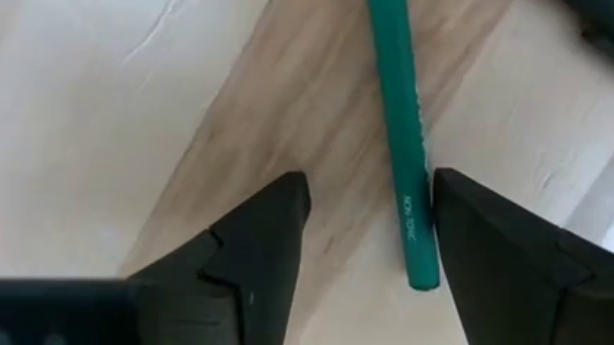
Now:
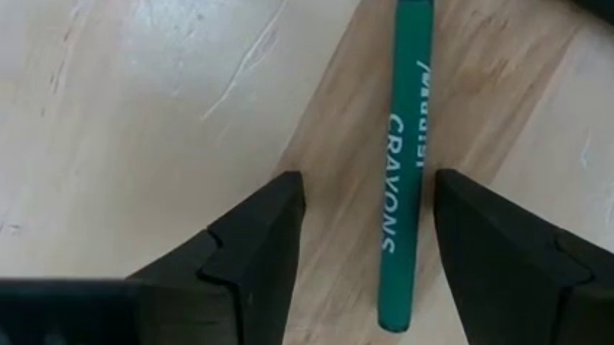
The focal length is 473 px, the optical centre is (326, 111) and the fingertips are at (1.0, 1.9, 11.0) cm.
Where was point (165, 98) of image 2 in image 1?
[83, 38]
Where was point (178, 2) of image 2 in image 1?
out of view
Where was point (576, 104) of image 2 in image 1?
[509, 69]
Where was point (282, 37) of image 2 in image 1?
out of view
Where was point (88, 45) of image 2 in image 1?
out of view
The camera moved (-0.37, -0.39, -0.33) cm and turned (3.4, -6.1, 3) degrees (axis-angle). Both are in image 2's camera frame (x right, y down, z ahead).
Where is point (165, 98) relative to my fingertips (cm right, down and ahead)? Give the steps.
In image 1: (83, 38)
Lens distortion: small
Without the rotation = (83, 38) rotated by (-3.4, 6.1, -3) degrees = (142, 80)
Disparity in x = 142 - 165 = -23 px
Pixels from centre = 142 - 326 = -184 px
Depth = (focal length * move right - pixels from centre * move ahead) / disparity = (473 * (-0.37) - (-184) * (-0.33)) / (-23) = (-175.01 - 60.72) / (-23) = -235.73 / (-23) = 10.2 cm
Right of the camera = (x - centre x) * depth / focal length = (165 - 326) * 10.2 / 473 = -3.5 cm
Down from the camera = (y - centre y) * depth / focal length = (98 - 111) * 10.2 / 473 = -0.3 cm
From the fingertips = (right, down, depth) - fingertips = (-3.5, -0.3, 10.2) - (1.0, 1.9, 11.0) = (-4.5, -2.2, -0.8) cm
Between the fingers? no
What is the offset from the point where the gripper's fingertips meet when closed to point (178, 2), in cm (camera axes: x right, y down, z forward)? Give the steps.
In image 1: out of view, so can't triangulate
Estimated depth ~ 9.6 cm
Right of the camera = (x - centre x) * depth / focal length = (178 - 326) * 9.6 / 473 = -3.0 cm
Down from the camera = (y - centre y) * depth / focal length = (2 - 111) * 9.6 / 473 = -2.2 cm
From the fingertips = (right, down, depth) - fingertips = (-3.0, -2.2, 9.6) - (1.0, 1.9, 11.0) = (-4.0, -4.1, -1.4) cm
Between the fingers? no
